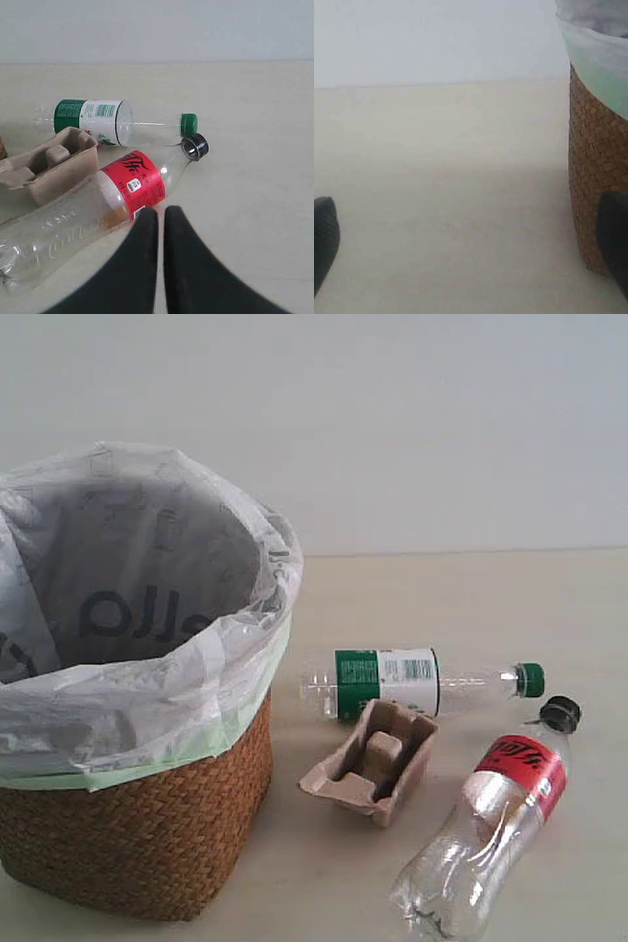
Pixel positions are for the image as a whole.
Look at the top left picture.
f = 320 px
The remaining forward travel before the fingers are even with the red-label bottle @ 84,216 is sixteen centimetres.
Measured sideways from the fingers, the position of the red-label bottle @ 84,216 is seven centimetres left.
